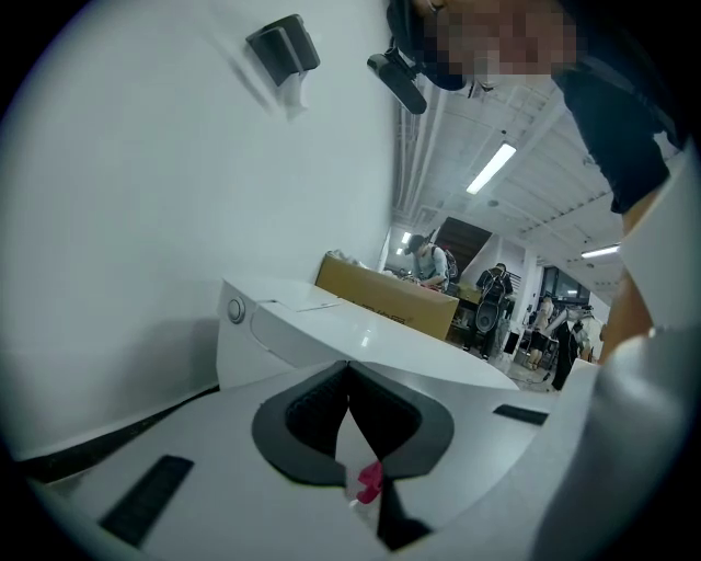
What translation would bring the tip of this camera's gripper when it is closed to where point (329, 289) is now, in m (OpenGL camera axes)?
(-0.104, -0.006, -0.777)

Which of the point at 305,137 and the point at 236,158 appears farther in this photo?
the point at 305,137

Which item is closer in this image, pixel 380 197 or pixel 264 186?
pixel 264 186

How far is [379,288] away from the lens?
0.806m

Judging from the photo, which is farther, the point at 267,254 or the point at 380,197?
the point at 380,197

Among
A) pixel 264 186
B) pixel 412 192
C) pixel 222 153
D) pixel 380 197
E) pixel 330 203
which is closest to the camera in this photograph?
pixel 222 153

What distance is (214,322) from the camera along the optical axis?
0.372 m

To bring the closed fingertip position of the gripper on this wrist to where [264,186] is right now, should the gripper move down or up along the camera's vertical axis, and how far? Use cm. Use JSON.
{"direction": "up", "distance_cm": 30.7}

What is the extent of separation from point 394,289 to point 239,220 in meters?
0.686

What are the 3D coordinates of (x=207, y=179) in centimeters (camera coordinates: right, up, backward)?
(-28.3, 20.3, -24.7)

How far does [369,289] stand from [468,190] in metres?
2.719

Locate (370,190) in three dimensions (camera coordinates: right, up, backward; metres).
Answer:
(0.212, 0.789, -1.363)

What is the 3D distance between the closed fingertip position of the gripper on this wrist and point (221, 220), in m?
0.408

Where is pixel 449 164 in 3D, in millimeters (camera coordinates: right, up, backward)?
(1504, 1670, -1918)

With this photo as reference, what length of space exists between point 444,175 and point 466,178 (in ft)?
1.131

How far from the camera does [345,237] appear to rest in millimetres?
1175

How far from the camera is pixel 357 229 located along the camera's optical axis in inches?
54.70

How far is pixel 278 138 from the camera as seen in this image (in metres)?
0.358

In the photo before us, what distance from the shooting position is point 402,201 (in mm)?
3036

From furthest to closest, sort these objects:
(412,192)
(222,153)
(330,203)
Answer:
(412,192) > (330,203) > (222,153)

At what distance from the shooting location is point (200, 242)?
28.6 cm

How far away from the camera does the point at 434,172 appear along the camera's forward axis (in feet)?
7.223

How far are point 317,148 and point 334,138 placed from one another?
0.147 metres

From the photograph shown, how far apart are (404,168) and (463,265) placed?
2.691 meters

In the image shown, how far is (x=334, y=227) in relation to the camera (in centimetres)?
94.3

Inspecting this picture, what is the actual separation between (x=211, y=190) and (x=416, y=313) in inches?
34.27

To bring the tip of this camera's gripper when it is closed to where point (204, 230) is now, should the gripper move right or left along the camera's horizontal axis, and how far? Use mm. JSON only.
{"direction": "left", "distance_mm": 315}
